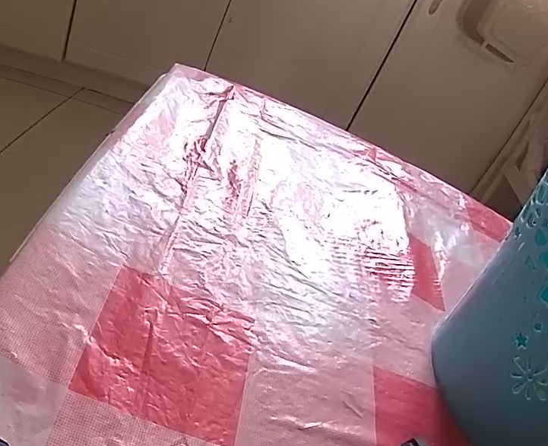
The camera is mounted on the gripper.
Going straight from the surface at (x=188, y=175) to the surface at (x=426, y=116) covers 992 mm.
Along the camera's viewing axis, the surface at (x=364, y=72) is 1060 mm out.
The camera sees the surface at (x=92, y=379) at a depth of 127 mm.
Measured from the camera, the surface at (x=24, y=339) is 124 mm away.
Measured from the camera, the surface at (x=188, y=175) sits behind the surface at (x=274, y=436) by 86 mm.
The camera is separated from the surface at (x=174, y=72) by 310 mm.
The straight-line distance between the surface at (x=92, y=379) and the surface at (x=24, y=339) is 25 mm.
